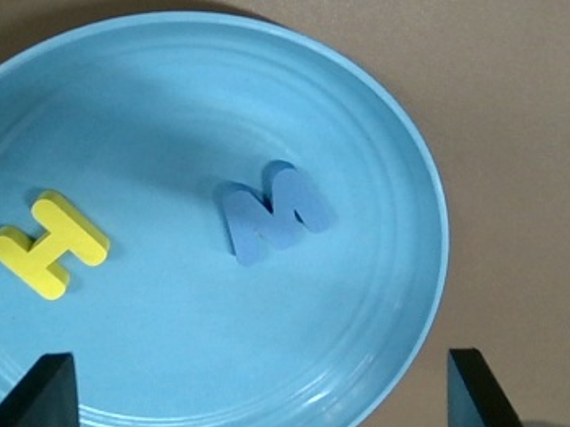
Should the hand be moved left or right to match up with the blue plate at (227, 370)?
left
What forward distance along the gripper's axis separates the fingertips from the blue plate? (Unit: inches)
~3.6 in
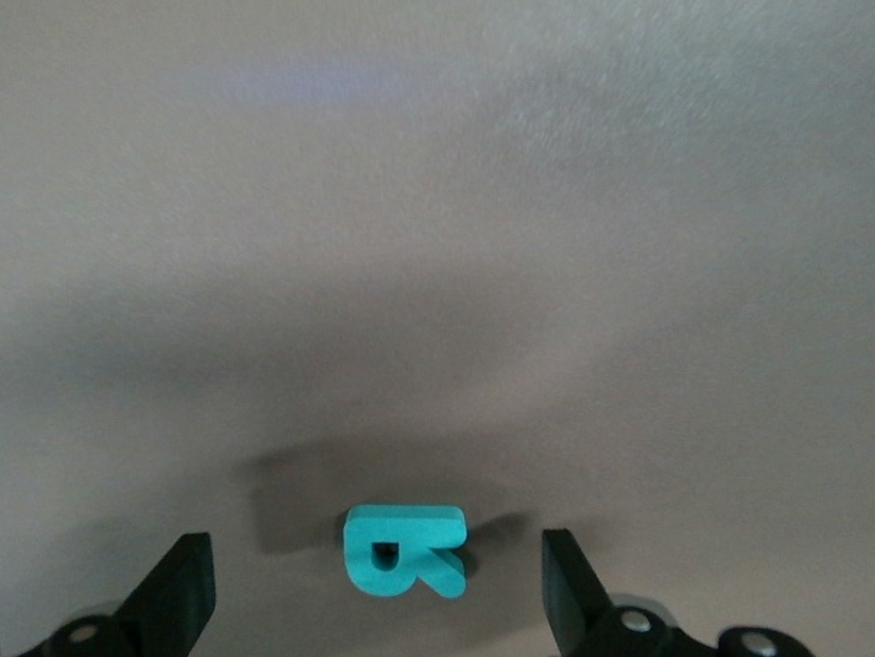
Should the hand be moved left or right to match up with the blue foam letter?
right
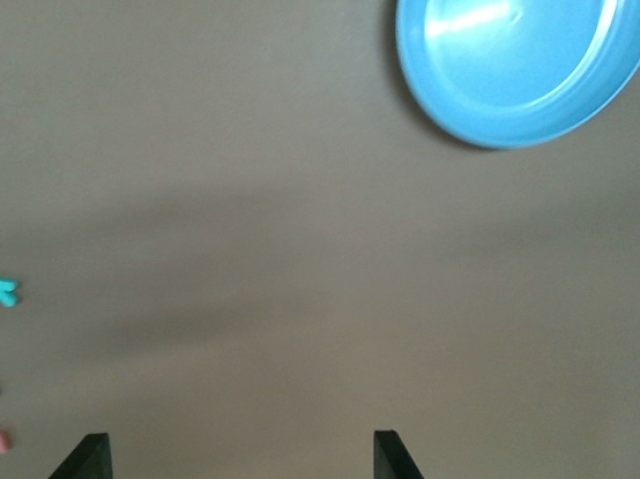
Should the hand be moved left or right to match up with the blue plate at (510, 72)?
right
